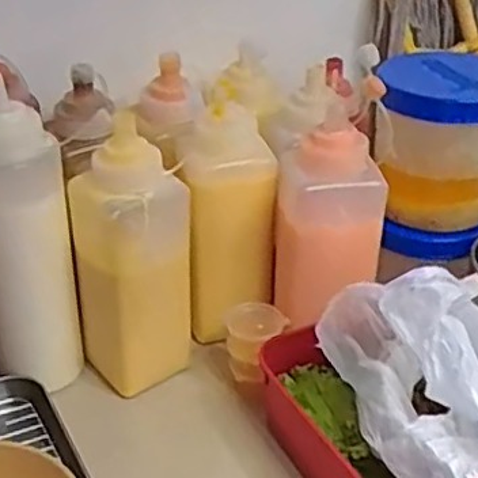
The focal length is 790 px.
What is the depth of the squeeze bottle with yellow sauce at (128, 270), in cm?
66.6
